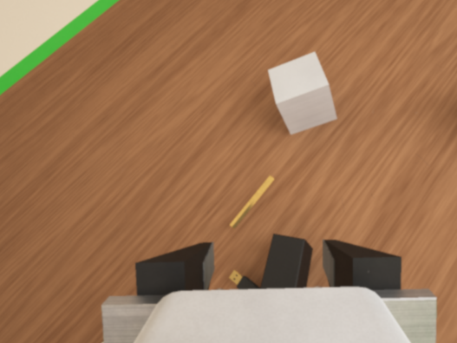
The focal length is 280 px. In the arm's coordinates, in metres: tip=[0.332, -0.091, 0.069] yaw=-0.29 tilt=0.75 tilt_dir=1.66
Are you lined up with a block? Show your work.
Block: at (287, 263)
Where the gripper would land, going straight down: (314, 287)
Offset right in the picture ≈ -0.013 m
Offset up in the picture ≈ 0.014 m
Picture right, in the arm's axes = (cos(yaw), sin(yaw)) = (cos(-0.29), sin(-0.29)) = (0.958, -0.286)
Picture up, in the arm's axes = (-sin(yaw), cos(yaw)) = (0.286, 0.958)
Move = offset right · picture right + offset up · picture up = -0.013 · (0.958, -0.286) + 0.014 · (0.286, 0.958) = (-0.008, 0.017) m
Target = tip + move = (0.332, -0.091) + (-0.008, 0.017) = (0.324, -0.074) m
Length of the move = √((-0.008)² + 0.017²) = 0.019 m
Lined up (within 0.02 m)? 0.019 < 0.02, so yes
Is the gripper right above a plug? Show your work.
Plug: at (243, 281)
Where the gripper would land, going straight down: (314, 287)
Offset right in the picture ≈ -0.063 m
Offset up in the picture ≈ 0.007 m
Picture right, in the arm's axes = (cos(yaw), sin(yaw)) = (cos(-0.29), sin(-0.29)) = (0.958, -0.286)
Picture up, in the arm's axes = (-sin(yaw), cos(yaw)) = (0.286, 0.958)
Move = offset right · picture right + offset up · picture up = -0.063 · (0.958, -0.286) + 0.007 · (0.286, 0.958) = (-0.058, 0.025) m
Target = tip + move = (0.332, -0.091) + (-0.058, 0.025) = (0.274, -0.066) m
Length of the move = √((-0.058)² + 0.025²) = 0.063 m
Lined up (within 0.02 m)? 0.063 ≥ 0.02, so no
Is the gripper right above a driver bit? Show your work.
Driver bit: at (251, 201)
Where the gripper would land, going straight down: (314, 287)
Offset right in the picture ≈ -0.057 m
Offset up in the picture ≈ 0.085 m
Picture right, in the arm's axes = (cos(yaw), sin(yaw)) = (cos(-0.29), sin(-0.29)) = (0.958, -0.286)
Picture up, in the arm's axes = (-sin(yaw), cos(yaw)) = (0.286, 0.958)
Move = offset right · picture right + offset up · picture up = -0.057 · (0.958, -0.286) + 0.085 · (0.286, 0.958) = (-0.030, 0.098) m
Target = tip + move = (0.332, -0.091) + (-0.030, 0.098) = (0.302, 0.007) m
Length of the move = √((-0.030)² + 0.098²) = 0.102 m
Lined up (within 0.02 m)? 0.102 ≥ 0.02, so no
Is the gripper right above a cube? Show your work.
Cube: at (303, 93)
Where the gripper would land, going straight down: (314, 287)
Offset right in the picture ≈ 0.021 m, after correcting for the viewing angle (in raw pixels, the point is left of the landing spot)
Offset up in the picture ≈ 0.173 m
Picture right, in the arm's axes = (cos(yaw), sin(yaw)) = (cos(-0.29), sin(-0.29)) = (0.958, -0.286)
Picture up, in the arm's axes = (-sin(yaw), cos(yaw)) = (0.286, 0.958)
Move = offset right · picture right + offset up · picture up = 0.021 · (0.958, -0.286) + 0.173 · (0.286, 0.958) = (0.070, 0.160) m
Target = tip + move = (0.332, -0.091) + (0.070, 0.160) = (0.402, 0.069) m
Length of the move = √(0.070² + 0.160²) = 0.175 m
Lined up (within 0.02 m)? 0.175 ≥ 0.02, so no
